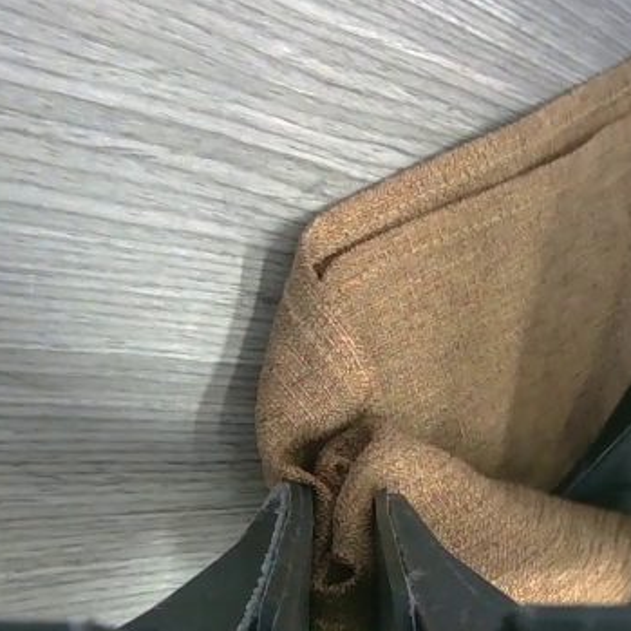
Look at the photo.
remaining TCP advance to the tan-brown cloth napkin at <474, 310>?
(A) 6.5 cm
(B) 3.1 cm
A
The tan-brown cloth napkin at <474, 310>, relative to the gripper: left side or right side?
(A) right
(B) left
A
